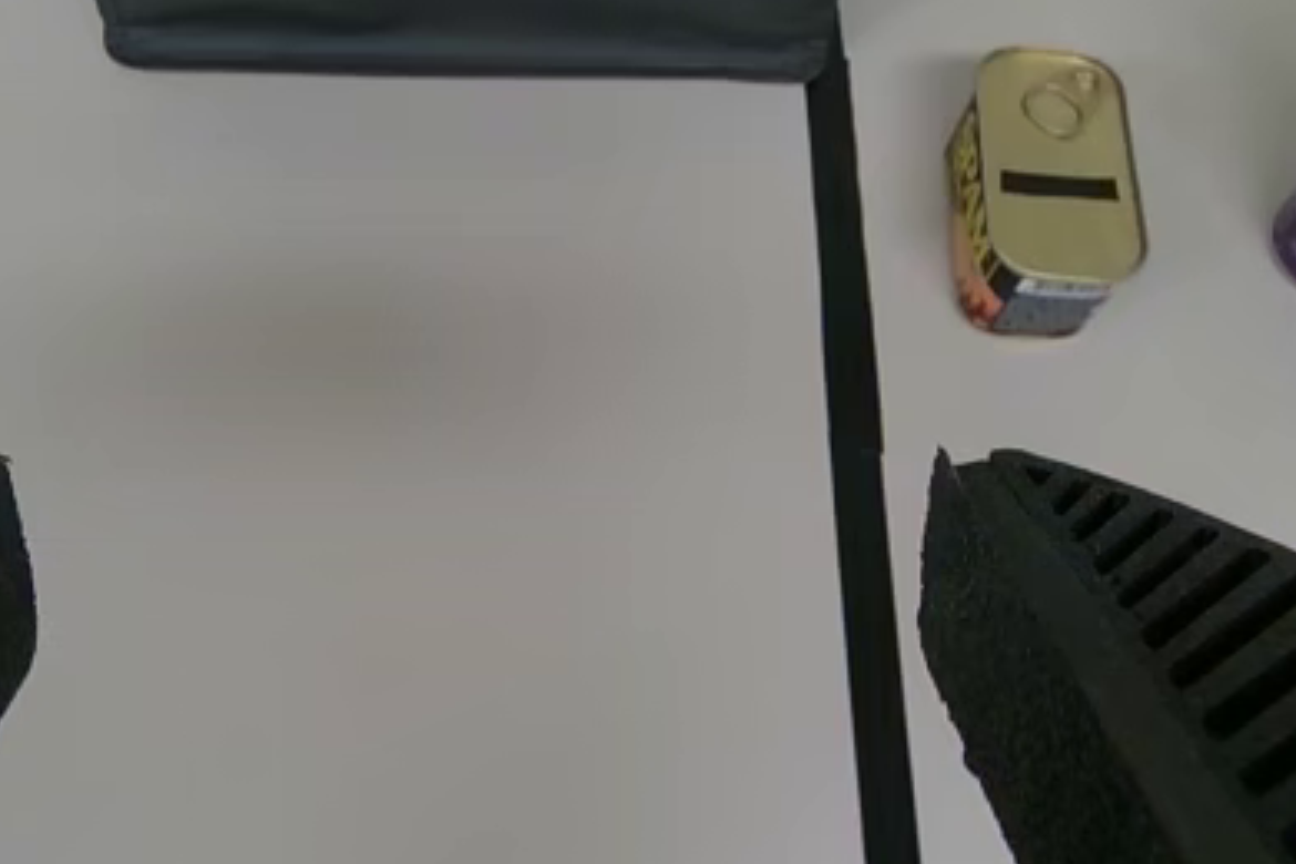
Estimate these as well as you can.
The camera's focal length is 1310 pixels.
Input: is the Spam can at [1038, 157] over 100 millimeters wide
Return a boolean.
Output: False
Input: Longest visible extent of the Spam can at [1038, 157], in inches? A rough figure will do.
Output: 4 inches
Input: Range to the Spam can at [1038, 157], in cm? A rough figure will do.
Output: 47 centimeters
